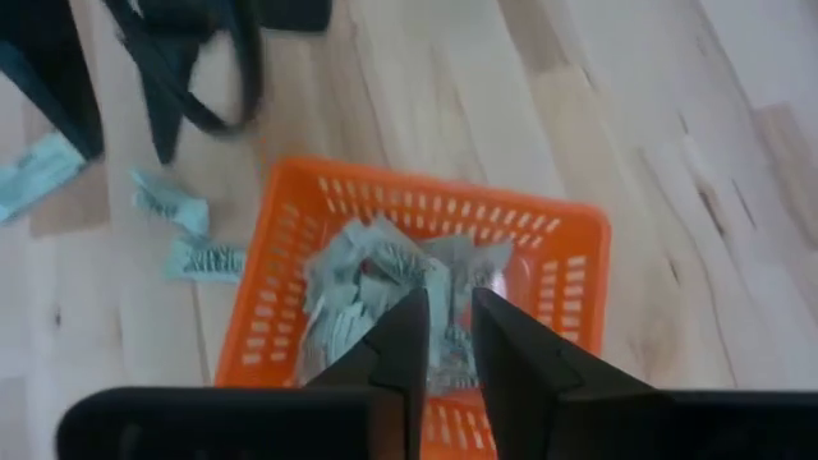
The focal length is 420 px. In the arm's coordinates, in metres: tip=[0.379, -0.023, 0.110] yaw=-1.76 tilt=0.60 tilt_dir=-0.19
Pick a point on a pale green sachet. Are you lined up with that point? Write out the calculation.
Pale green sachet: at (160, 198)
Going straight down, the gripper lands at: (430, 321)
Gap right in the image: about -0.151 m
Gap up in the image: about 0.067 m
Image right, in the arm's axes = (cos(yaw), sin(yaw)) = (cos(-1.76), sin(-1.76)) = (-0.188, -0.982)
Image up, in the arm's axes = (-sin(yaw), cos(yaw)) = (0.982, -0.188)
Move = gap right * image right + gap up * image up = -0.151 * (-0.188, -0.982) + 0.067 * (0.982, -0.188) = (0.094, 0.136) m
Target = tip + move = (0.379, -0.023) + (0.094, 0.136) = (0.473, 0.113) m
Length of the move = sqrt(0.094^2 + 0.136^2) = 0.165 m
Lined up (within 0.02 m)? 0.165 >= 0.02, so no
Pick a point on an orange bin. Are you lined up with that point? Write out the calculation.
Orange bin: at (322, 192)
Going straight down, the gripper lands at: (430, 321)
Gap right in the image: about -0.056 m
Gap up in the image: about 0.064 m
Image right, in the arm's axes = (cos(yaw), sin(yaw)) = (cos(-1.76), sin(-1.76)) = (-0.188, -0.982)
Image up, in the arm's axes = (-sin(yaw), cos(yaw)) = (0.982, -0.188)
Move = gap right * image right + gap up * image up = -0.056 * (-0.188, -0.982) + 0.064 * (0.982, -0.188) = (0.073, 0.043) m
Target = tip + move = (0.379, -0.023) + (0.073, 0.043) = (0.452, 0.020) m
Length of the move = sqrt(0.073^2 + 0.043^2) = 0.085 m
Lined up (within 0.02 m)? 0.085 >= 0.02, so no
